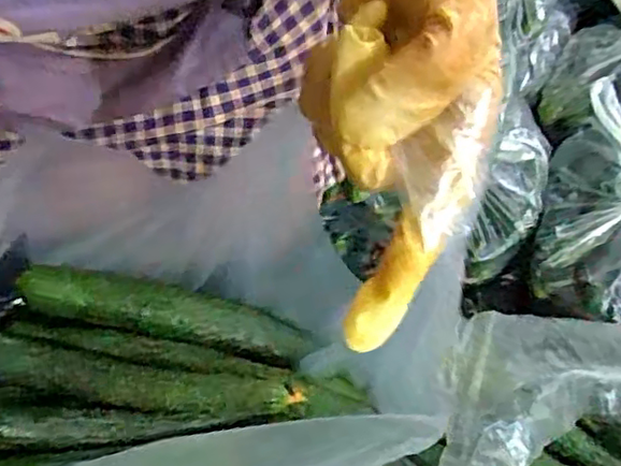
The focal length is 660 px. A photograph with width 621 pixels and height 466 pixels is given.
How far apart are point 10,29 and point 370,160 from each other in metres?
0.18

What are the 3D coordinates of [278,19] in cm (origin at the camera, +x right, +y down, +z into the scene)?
(-2.3, -15.7, 48.0)

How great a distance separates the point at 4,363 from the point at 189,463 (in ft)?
0.63

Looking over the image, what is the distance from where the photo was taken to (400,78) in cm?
21.0

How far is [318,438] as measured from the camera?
35.0 cm

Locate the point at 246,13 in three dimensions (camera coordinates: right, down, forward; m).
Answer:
(-0.046, -0.160, 0.472)

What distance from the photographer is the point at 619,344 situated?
67.1 cm

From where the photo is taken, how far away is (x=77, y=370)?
0.49 m

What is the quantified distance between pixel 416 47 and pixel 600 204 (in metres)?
0.63

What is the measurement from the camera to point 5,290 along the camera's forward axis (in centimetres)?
53.6

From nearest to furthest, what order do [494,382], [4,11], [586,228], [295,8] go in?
[4,11] → [295,8] → [494,382] → [586,228]

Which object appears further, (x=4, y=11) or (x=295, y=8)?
(x=295, y=8)

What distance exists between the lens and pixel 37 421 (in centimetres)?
46.5

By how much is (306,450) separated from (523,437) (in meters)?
0.29

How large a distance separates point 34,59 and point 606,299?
0.59 metres

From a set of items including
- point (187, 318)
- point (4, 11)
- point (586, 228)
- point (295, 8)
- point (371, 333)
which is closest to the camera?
point (371, 333)

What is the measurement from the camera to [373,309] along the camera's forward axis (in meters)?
0.23

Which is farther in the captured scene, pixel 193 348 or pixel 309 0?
pixel 193 348

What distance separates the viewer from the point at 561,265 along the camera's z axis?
762 millimetres

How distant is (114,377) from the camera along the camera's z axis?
0.50m

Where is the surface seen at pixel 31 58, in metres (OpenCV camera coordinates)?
(-0.189, -0.118, 0.431)

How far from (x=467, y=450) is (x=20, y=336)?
0.36m

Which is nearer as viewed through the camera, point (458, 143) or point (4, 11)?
point (458, 143)
